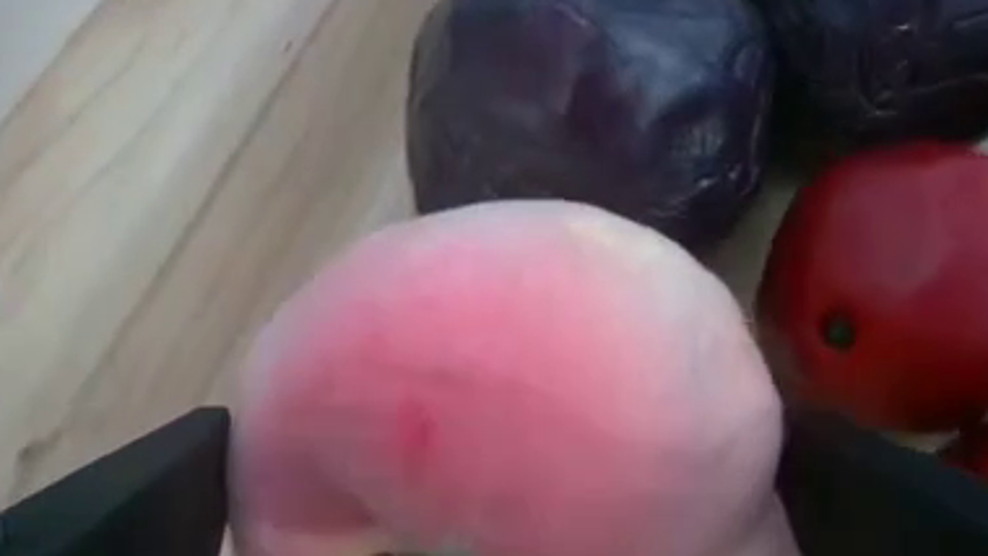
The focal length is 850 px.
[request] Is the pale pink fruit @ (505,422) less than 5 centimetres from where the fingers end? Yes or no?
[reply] Yes
